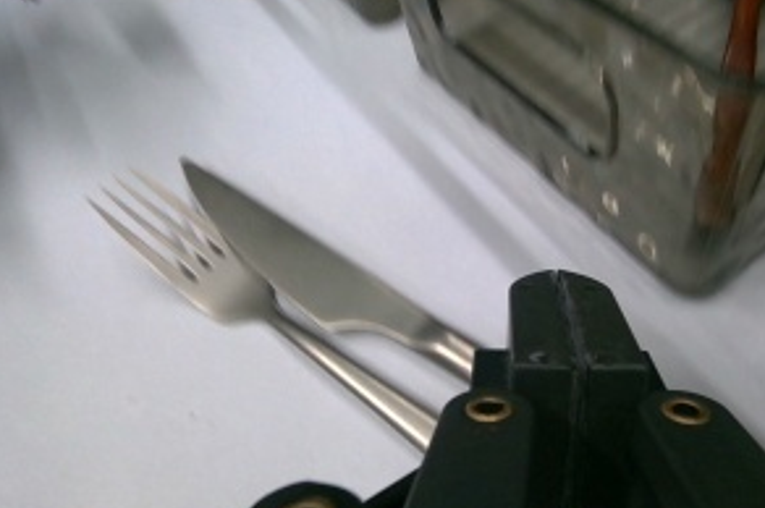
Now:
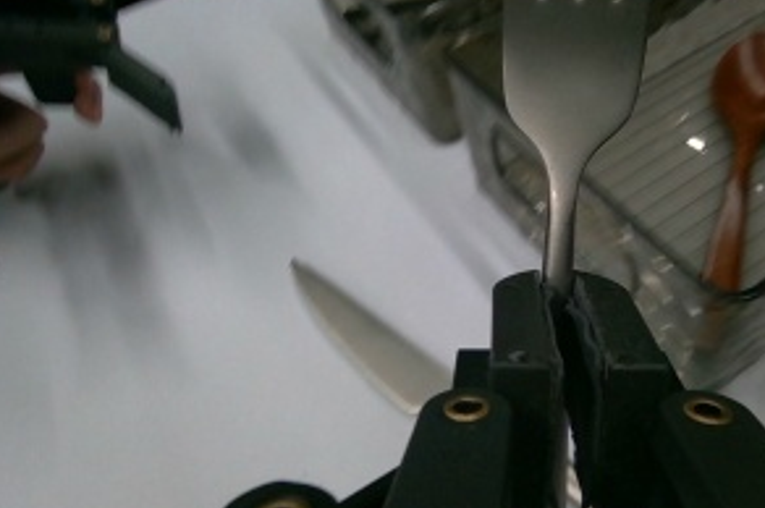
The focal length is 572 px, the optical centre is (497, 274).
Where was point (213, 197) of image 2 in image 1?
[97, 98]
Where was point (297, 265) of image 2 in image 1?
[189, 164]
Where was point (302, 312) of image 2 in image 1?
[197, 220]
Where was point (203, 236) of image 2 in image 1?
[81, 141]
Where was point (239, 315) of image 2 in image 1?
[118, 227]
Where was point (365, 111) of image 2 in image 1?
out of view
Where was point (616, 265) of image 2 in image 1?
[590, 107]
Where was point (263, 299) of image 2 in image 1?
[149, 208]
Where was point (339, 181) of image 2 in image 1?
[251, 72]
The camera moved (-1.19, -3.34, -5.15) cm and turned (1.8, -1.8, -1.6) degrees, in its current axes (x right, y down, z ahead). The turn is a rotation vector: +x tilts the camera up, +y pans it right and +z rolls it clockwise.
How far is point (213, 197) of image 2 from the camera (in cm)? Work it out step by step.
Match in image 1: (97, 98)
Lens distortion: small
With the camera's turn undone = (97, 98) rotated by (-1.8, 1.8, 1.6) degrees = (131, 110)
Parallax in y = 110 - 197 = -87 px
Pixels from centre = 110 - 274 = -164 px
Depth = (focal length · move down - pixels from centre · move ahead) / parallax = (572 · (-3.34) - (-164) · (-5.15)) / (-87) = (-1910.48 - 844.6) / (-87) = -2755.08 / (-87) = 31.7 cm
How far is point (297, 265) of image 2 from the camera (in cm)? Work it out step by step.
Match in image 1: (189, 164)
Lens distortion: small
With the camera's turn undone = (189, 164) rotated by (-1.8, 1.8, 1.6) degrees = (216, 176)
Parallax in y = 176 - 265 = -89 px
Pixels from centre = 176 - 274 = -98 px
Depth = (focal length · move down - pixels from centre · move ahead) / parallax = (572 · (-3.34) - (-98) · (-5.15)) / (-89) = (-1910.48 - 504.7) / (-89) = -2415.18 / (-89) = 27.1 cm
